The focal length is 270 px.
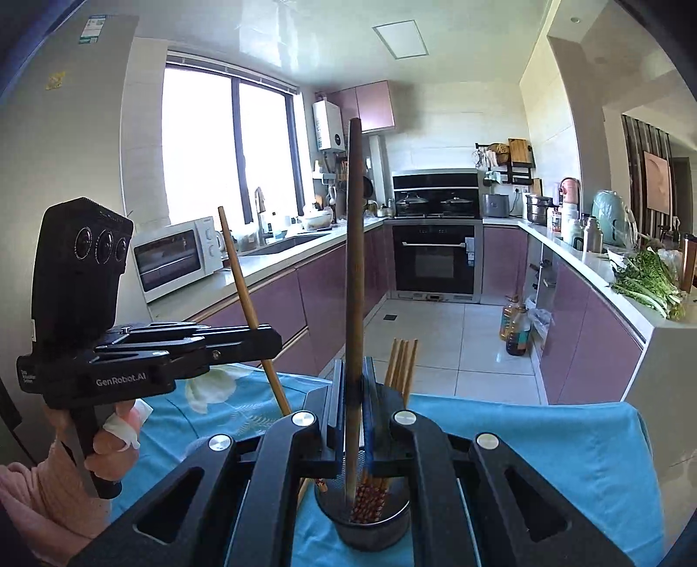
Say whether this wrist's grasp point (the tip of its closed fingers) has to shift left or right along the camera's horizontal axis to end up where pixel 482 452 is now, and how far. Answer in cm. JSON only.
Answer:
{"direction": "right", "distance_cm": 3.6}

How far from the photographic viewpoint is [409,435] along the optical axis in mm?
73

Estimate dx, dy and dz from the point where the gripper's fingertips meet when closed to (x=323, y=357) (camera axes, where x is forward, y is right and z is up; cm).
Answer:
(141.5, -15.8, -29.1)

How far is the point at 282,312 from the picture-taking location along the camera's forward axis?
118.1 centimetres

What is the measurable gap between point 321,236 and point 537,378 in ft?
5.463

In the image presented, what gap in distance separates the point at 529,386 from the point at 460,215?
5.248ft

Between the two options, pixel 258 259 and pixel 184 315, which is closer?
pixel 184 315

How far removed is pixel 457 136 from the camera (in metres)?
2.208

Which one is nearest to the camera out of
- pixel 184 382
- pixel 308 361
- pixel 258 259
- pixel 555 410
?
pixel 555 410

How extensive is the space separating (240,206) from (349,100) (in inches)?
67.29

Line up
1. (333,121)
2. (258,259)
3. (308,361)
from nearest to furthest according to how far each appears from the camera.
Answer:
(258,259) < (308,361) < (333,121)

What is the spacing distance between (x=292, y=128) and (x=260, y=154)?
54.3cm

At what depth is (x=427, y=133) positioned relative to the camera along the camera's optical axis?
2326mm

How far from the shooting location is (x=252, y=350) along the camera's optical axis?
0.464 feet

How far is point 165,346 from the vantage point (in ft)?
0.356

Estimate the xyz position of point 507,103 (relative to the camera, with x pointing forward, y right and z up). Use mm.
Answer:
(1815, 1617, 2039)

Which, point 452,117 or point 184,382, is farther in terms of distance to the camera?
point 452,117

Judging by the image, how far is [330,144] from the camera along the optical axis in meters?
2.243

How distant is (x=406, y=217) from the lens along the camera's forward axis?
2321 millimetres

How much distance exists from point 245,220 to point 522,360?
7.052ft

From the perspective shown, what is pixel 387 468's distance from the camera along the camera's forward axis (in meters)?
0.067

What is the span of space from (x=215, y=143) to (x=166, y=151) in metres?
0.413

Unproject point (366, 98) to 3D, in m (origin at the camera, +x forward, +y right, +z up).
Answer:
(2.166, 0.167, 2.080)

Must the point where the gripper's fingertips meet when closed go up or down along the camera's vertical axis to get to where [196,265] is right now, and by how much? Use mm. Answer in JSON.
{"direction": "up", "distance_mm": 181}

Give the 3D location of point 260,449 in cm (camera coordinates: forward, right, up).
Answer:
(6.5, -2.5, -4.2)

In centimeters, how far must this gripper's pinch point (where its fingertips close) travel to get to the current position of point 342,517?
15.1

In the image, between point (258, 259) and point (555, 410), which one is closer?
point (555, 410)
